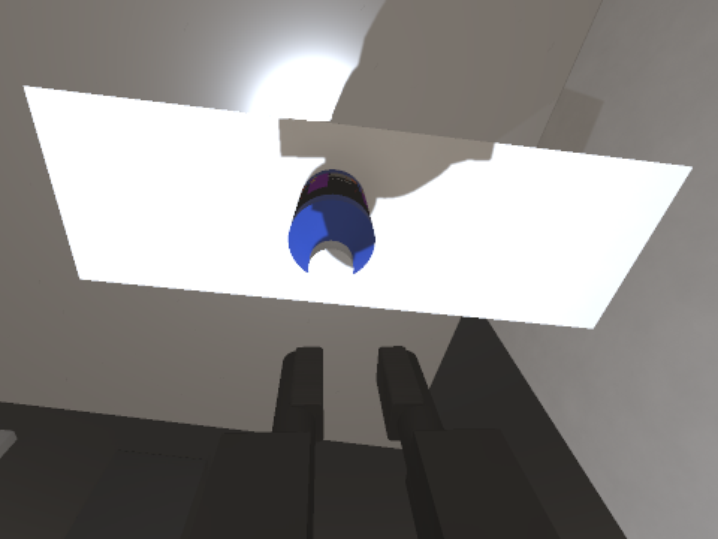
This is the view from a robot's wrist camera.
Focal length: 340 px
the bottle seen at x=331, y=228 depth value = 235 millimeters
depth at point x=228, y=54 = 278 millimeters
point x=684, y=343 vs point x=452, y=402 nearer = point x=684, y=343
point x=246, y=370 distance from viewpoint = 453 millimeters
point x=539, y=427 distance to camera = 1733 millimeters
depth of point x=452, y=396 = 1592 millimeters
